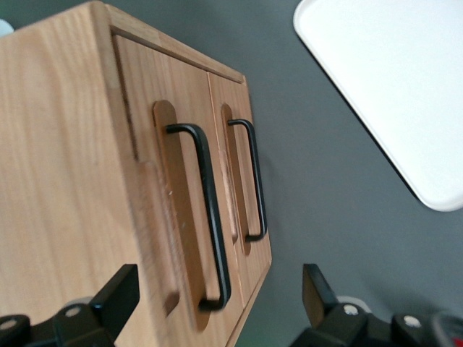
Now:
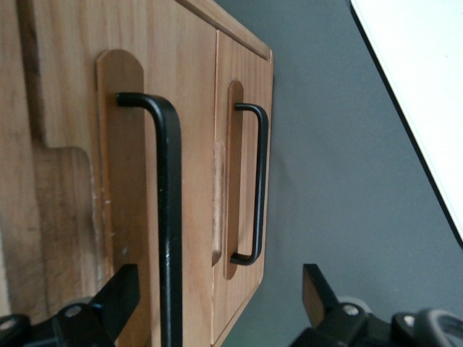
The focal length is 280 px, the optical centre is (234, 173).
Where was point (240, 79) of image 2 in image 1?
[227, 102]
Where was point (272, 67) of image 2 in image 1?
[247, 88]
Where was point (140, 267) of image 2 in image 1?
[192, 236]
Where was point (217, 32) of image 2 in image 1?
[207, 73]
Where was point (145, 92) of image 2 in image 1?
[177, 122]
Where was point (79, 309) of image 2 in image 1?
on the gripper
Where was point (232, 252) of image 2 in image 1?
[245, 234]
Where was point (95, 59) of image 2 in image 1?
[152, 108]
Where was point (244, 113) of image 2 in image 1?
[235, 126]
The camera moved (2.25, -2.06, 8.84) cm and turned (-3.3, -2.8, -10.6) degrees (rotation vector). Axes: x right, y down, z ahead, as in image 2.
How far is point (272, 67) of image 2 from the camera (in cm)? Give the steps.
In image 1: (247, 88)
Lens distortion: small
Corrected for the turn = (247, 88) rotated by (3.3, 2.8, 10.6) degrees = (278, 75)
Disparity in y = 75 - 67 = 8 px, too small to triangulate
Depth ~ 37.9 cm
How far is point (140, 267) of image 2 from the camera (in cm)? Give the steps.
In image 1: (192, 236)
Lens distortion: small
Corrected for the turn = (192, 236) rotated by (3.3, 2.8, 10.6) degrees = (197, 212)
Disparity in x = 197 - 140 = 57 px
Pixels from centre = 197 - 234 = -37 px
Depth = (focal length * move right - pixels from centre * move ahead) / disparity = (280 * 2.25 - (-37) * 8.84) / 57 = (630 - (-327.08)) / 57 = 957.08 / 57 = 16.8 cm
